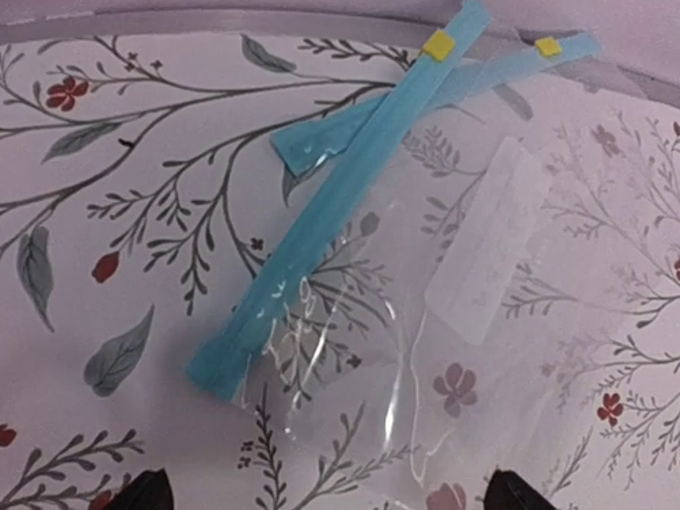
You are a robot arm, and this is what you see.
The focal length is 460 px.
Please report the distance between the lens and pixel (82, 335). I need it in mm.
124 millimetres
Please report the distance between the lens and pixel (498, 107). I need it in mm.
186 millimetres
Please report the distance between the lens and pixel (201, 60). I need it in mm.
160 millimetres
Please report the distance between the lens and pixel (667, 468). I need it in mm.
158 millimetres
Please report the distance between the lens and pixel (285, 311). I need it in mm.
139 millimetres
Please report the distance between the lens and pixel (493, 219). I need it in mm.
166 millimetres
